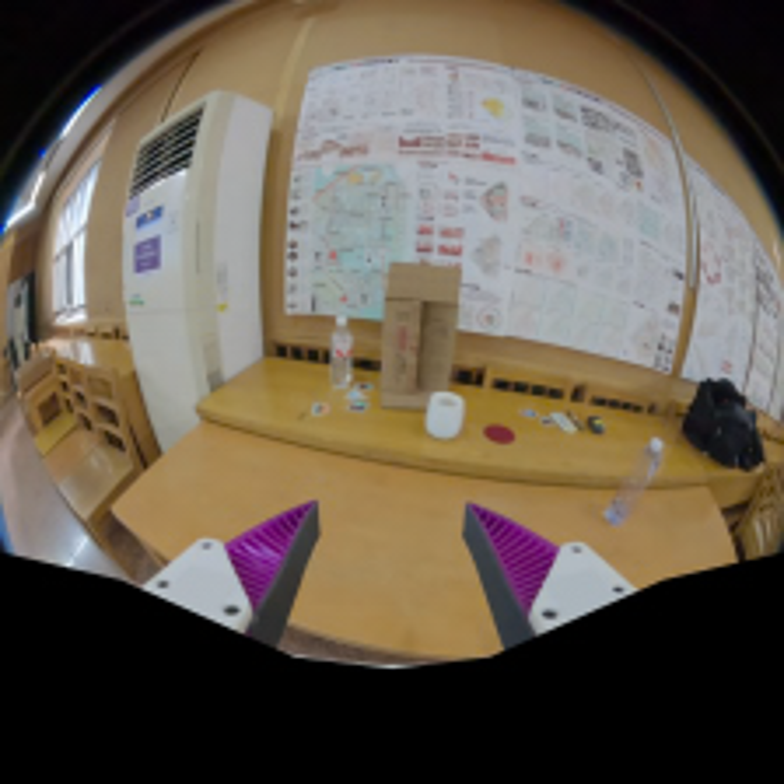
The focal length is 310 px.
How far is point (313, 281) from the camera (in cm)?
108.4
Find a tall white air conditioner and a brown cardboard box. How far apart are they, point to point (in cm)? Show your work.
Tall white air conditioner: pixel (190, 239), depth ~ 67.1 cm
Brown cardboard box: pixel (421, 313), depth ~ 90.9 cm
Difference across the image ~ 71.7 cm
Depth difference = 90.9 - 67.1 = 23.8 cm
Total distance = sqrt(difference across the image**2 + depth difference**2) = sqrt(71.7**2 + 23.8**2) = 75.5 cm
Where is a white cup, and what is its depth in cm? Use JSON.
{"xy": [446, 418], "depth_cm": 72.6}
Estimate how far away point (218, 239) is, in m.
0.776
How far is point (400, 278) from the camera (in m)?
0.823
